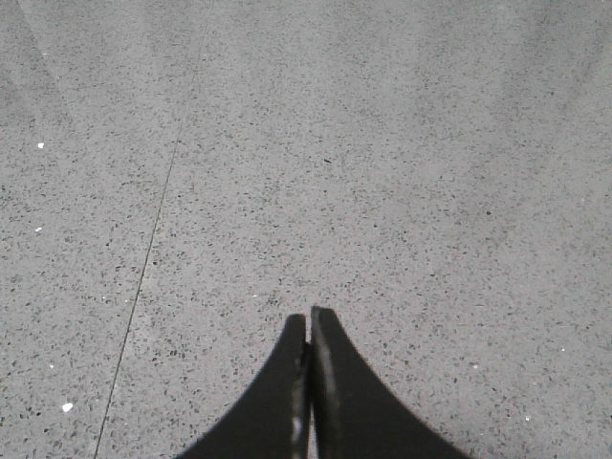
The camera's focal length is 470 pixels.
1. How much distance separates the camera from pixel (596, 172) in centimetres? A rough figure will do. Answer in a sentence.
Measured from the camera, pixel (596, 172) is 37 cm away.
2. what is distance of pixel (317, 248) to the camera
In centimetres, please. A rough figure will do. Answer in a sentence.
Measured from the camera, pixel (317, 248) is 32 cm away.
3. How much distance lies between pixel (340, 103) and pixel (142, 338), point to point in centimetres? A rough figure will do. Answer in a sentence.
The vector from pixel (340, 103) to pixel (142, 338) has a length of 26 cm.
